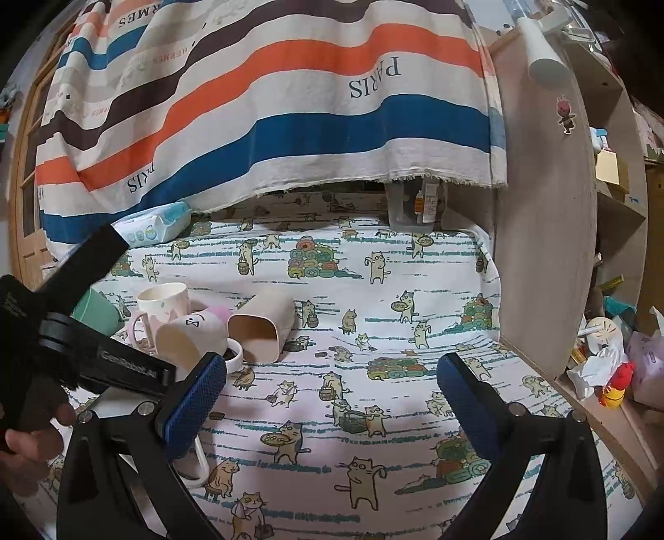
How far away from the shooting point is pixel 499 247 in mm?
353

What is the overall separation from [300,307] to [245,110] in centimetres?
32.8

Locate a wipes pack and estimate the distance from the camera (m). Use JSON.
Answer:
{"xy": [154, 224], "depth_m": 0.357}

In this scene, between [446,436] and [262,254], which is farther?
[262,254]

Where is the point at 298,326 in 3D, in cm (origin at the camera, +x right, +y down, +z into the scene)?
(-5.4, 7.4, 40.3)

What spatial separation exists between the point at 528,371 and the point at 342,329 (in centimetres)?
29.2

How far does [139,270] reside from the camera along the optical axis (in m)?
0.374

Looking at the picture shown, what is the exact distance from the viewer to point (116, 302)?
39.2cm

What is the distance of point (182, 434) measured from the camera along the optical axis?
62 millimetres

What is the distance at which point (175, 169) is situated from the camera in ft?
1.292

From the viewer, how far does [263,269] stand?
0.373 m

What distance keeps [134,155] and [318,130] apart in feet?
1.380

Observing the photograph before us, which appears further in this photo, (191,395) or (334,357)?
(334,357)

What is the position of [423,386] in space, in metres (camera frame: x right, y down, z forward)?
(0.103, 0.120, 0.258)

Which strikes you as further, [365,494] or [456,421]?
[456,421]

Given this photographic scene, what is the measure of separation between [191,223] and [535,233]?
0.609m

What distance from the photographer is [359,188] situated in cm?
51.5

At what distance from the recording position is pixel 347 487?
0.141 m
